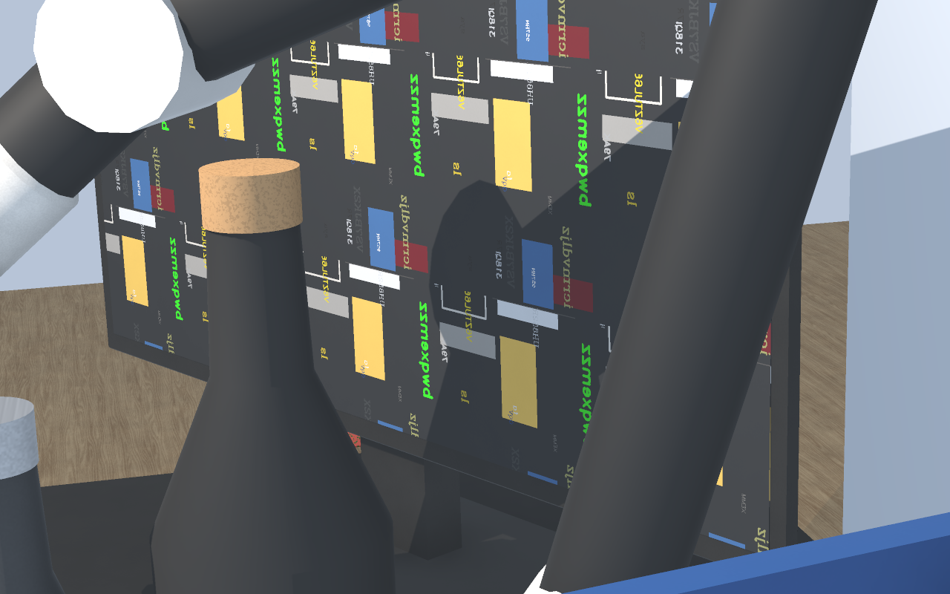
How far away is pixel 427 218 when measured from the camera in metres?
0.922

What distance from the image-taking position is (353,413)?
1002 millimetres

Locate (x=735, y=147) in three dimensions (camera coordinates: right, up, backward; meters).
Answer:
(0.086, 0.049, -0.598)

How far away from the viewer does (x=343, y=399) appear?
1006 millimetres

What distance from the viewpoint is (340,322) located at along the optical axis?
99.5 cm

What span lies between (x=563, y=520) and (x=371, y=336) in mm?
327

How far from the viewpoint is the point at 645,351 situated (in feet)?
2.060

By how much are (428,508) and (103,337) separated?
343.7 centimetres

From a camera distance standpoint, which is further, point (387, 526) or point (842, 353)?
point (842, 353)

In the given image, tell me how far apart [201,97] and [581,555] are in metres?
0.250

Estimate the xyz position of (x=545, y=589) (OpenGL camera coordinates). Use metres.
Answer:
(0.026, -0.109, -0.674)

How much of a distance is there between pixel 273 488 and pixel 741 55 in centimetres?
20.7

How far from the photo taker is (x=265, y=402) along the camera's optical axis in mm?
540

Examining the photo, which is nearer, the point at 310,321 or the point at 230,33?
the point at 230,33

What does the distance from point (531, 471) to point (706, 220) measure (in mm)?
315

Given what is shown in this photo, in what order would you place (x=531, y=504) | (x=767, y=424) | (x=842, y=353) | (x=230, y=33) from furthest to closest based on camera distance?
(x=842, y=353)
(x=531, y=504)
(x=767, y=424)
(x=230, y=33)

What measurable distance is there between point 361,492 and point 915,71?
690 mm

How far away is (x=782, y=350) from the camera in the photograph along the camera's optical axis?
76.3 centimetres

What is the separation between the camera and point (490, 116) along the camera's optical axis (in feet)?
2.859

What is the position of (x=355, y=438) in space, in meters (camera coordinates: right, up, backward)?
(-0.228, -0.271, -3.476)

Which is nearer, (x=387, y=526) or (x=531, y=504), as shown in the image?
(x=387, y=526)

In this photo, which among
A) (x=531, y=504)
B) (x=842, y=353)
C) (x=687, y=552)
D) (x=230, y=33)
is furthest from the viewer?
(x=842, y=353)

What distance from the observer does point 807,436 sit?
346.2 centimetres
